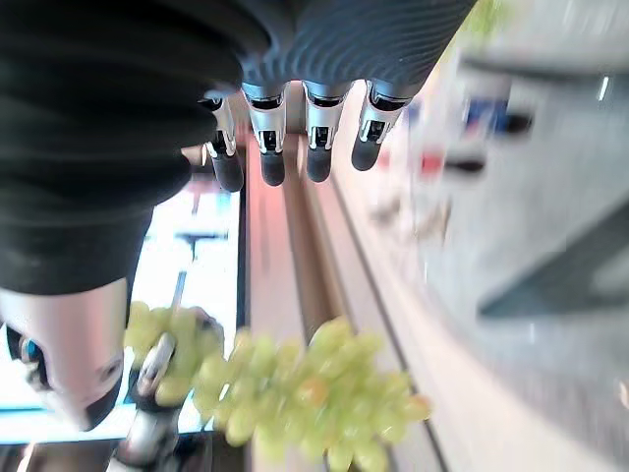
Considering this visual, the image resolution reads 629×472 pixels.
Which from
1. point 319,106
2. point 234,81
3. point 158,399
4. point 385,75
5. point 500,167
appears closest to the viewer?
point 234,81

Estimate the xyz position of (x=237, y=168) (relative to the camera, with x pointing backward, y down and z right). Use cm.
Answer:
(-16.9, -4.5, -3.3)

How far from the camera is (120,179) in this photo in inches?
2.05

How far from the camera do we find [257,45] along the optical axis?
0.069 meters

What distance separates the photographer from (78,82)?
42 millimetres

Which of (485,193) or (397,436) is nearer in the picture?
(397,436)

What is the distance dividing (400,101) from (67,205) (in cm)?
12.3

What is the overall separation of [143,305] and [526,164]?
628 mm

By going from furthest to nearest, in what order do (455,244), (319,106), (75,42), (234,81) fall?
(455,244)
(319,106)
(234,81)
(75,42)

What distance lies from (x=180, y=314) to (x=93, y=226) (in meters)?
0.212

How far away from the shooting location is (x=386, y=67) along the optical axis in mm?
90

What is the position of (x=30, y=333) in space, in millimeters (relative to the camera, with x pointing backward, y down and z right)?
(-61, 16, -53)

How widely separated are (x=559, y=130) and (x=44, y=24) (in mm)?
652

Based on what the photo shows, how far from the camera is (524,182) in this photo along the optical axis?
0.547m

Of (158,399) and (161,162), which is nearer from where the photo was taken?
(161,162)

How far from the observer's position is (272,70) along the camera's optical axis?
0.090 meters

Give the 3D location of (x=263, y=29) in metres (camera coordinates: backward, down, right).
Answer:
(-0.066, -0.046, -0.007)

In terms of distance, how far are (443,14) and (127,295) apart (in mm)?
98

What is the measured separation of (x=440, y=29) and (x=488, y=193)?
2.131ft

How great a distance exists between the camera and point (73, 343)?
2.68 inches

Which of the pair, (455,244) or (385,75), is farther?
(455,244)

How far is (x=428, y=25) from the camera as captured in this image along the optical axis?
0.073 metres

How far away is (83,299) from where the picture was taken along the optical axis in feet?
0.197
